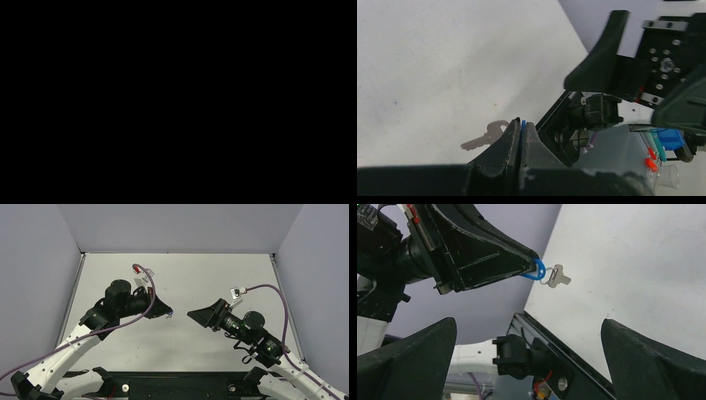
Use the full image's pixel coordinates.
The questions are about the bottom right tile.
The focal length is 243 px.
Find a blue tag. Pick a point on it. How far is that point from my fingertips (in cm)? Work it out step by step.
Where the fingertips would meet: at (528, 323), depth: about 14.9 cm
Blue tag: at (541, 273), depth: about 23.2 cm
Ahead = object depth - fingertip depth = 23.2 - 14.9 = 8.3 cm
Right of the fingertips: about 1.1 cm
Down from the fingertips: about -3.8 cm
Distance = sqrt(ahead^2 + right^2 + down^2) = sqrt(8.3^2 + 1.1^2 + (-3.8)^2) = 9.2 cm
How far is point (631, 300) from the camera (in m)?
0.446
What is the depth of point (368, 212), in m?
0.260
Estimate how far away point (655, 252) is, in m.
0.428
